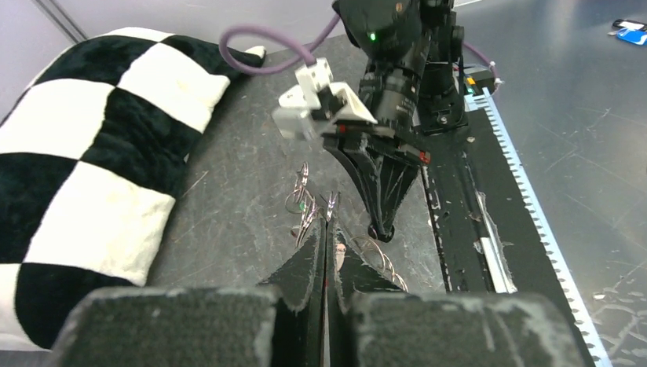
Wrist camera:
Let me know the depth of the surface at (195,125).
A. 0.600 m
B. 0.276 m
A
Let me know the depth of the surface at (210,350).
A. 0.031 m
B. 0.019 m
A
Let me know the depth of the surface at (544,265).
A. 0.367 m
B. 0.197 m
A
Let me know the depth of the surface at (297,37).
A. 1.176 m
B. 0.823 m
B
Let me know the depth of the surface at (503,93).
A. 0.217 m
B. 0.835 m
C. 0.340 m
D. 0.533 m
D
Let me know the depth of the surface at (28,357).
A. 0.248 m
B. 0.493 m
B
